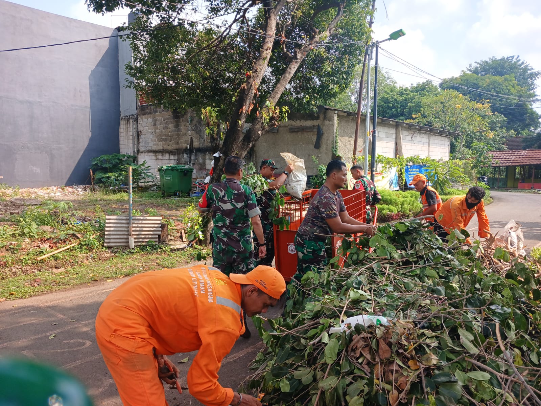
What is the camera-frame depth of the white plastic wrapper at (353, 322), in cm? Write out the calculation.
Edges: (329, 330), (387, 319)
True size parallel to the image plane ≈ 38.8 cm
Apparent size = sqrt((387 - 329)^2 + (330 - 319)^2) = 59 px
Focal length ≈ 390 px
Depth = focal length * true size / apparent size = 390 * 38.8 / 59 = 256.5 cm
